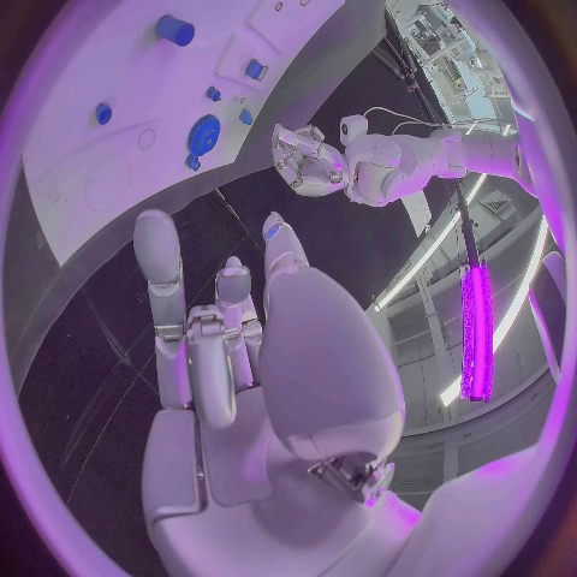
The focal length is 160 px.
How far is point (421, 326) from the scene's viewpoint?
2256 mm

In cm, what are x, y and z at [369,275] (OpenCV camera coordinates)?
(61.4, -6.7, 105.2)

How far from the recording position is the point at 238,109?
22.5 cm

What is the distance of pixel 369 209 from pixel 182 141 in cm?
105.5

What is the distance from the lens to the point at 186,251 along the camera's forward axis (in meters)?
0.708

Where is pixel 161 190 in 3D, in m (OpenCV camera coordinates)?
(-0.206, -0.133, 0.213)

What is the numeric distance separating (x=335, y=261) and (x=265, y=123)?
32.51 inches

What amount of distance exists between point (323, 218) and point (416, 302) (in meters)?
2.850

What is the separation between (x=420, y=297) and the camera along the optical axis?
249.4 cm

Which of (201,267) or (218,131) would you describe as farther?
(201,267)

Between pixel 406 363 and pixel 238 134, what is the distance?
338.4 cm

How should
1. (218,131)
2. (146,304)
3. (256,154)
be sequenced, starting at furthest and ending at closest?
(146,304), (256,154), (218,131)

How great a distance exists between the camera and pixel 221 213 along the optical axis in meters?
0.872

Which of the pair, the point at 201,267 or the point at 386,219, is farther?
the point at 386,219

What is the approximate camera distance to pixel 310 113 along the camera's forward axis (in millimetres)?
499

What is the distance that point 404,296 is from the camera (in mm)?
2712

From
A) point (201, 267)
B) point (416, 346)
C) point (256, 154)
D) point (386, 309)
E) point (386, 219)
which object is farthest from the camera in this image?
point (386, 309)

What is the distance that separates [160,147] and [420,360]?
3.427 meters

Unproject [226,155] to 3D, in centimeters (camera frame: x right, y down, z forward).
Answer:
(-13.0, -24.6, 31.8)

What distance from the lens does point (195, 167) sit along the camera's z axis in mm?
225

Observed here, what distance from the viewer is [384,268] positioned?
3.404ft

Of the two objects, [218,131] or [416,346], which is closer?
[218,131]

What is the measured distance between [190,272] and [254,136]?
574 mm
